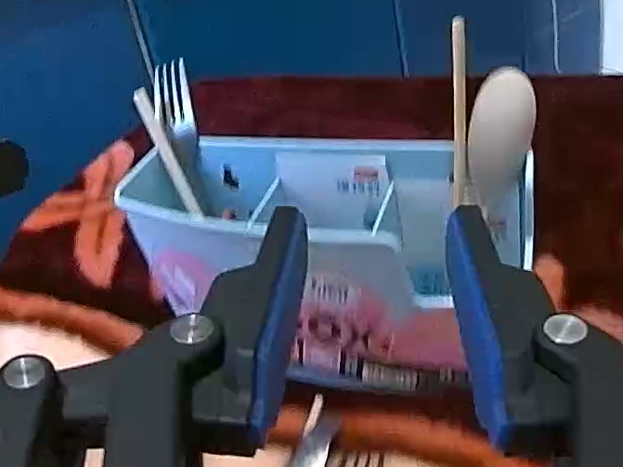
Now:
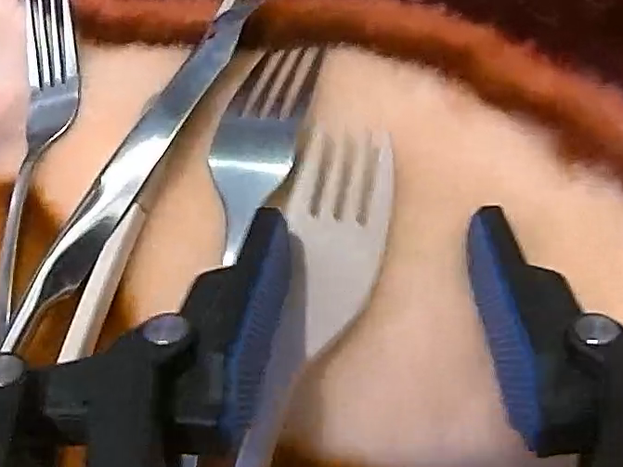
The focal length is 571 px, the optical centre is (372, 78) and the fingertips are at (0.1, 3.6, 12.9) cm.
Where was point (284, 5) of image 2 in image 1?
[352, 423]
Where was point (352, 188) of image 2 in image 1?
out of view
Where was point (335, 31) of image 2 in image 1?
[389, 443]
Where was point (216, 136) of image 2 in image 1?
out of view
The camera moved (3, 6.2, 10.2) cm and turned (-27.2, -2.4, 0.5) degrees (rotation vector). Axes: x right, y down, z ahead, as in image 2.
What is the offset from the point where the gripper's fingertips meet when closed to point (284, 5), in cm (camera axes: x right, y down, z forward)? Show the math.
Same point in image 1: (352, 423)
Lens distortion: too large to triangulate
Depth by eye ≈ 18.1 cm
Right of the camera = (x − centre x) × depth / focal length = (284 − 372) × 18.1 / 571 = -2.8 cm
Down from the camera = (y − centre y) × depth / focal length = (5 − 78) × 18.1 / 571 = -2.3 cm
From the fingertips = (right, down, depth) − fingertips = (-2.8, -2.3, 18.1) − (0.1, 3.6, 12.9) = (-2.9, -5.9, 5.2) cm
Would the fingertips close on that exact spot? no
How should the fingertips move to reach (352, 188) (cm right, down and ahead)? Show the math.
Same point in image 1: out of view, so can't triangulate
Depth by eye ≈ 13.6 cm
Right of the camera = (x − centre x) × depth / focal length = (352 − 372) × 13.6 / 571 = -0.5 cm
Down from the camera = (y − centre y) × depth / focal length = (188 − 78) × 13.6 / 571 = 2.6 cm
From the fingertips = (right, down, depth) − fingertips = (-0.5, 2.6, 13.6) − (0.1, 3.6, 12.9) = (-0.6, -1.0, 0.7) cm
Would the fingertips close on that exact spot? maybe
